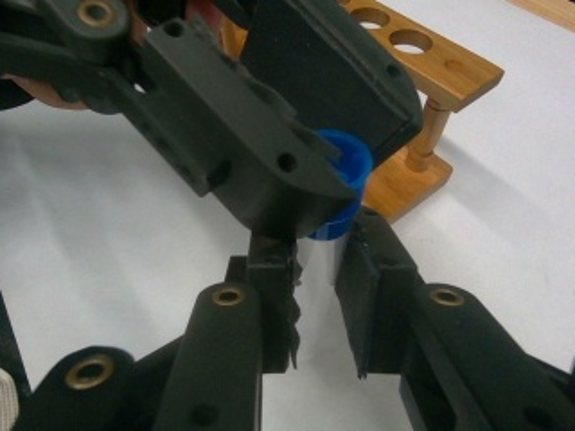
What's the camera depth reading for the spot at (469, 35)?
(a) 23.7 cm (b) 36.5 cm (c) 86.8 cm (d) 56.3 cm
b
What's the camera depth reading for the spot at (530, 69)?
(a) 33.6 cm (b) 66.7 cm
a
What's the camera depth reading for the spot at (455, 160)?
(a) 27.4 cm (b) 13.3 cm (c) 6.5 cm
a
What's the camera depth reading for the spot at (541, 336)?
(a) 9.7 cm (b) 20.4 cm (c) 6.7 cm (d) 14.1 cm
b
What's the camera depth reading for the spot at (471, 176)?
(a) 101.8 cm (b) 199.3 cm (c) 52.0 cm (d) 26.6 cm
d
